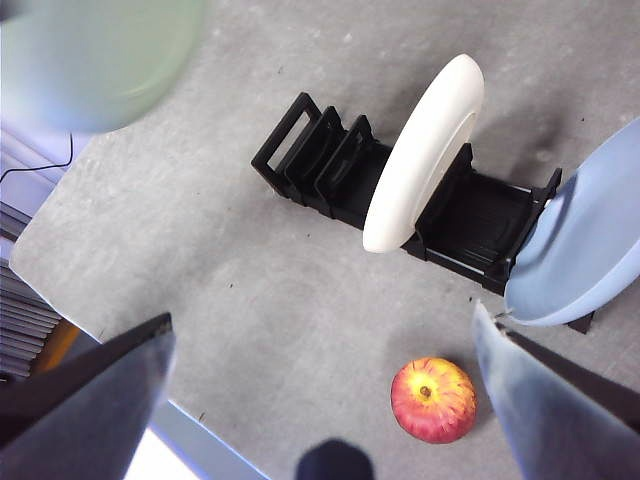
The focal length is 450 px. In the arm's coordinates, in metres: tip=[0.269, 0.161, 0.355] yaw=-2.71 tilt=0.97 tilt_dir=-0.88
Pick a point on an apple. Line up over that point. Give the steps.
Apple: at (432, 401)
Where the gripper would land: (457, 456)
Gap right in the picture ≈ -0.008 m
Gap up in the picture ≈ 0.035 m
Picture right, in the arm's axes = (cos(yaw), sin(yaw)) = (cos(-2.71), sin(-2.71)) = (-0.908, -0.418)
Picture up, in the arm's axes = (-sin(yaw), cos(yaw)) = (0.418, -0.908)
Move = gap right × picture right + gap up × picture up = -0.008 × (-0.908, -0.418) + 0.035 × (0.418, -0.908) = (0.022, -0.028) m
New position = tip + move = (0.269, 0.161) + (0.022, -0.028) = (0.291, 0.133) m
Distance to move = √(0.022² + (-0.028)²) = 0.036 m
Lined up before the move (within 0.02 m)? 0.036 ≥ 0.02, so no
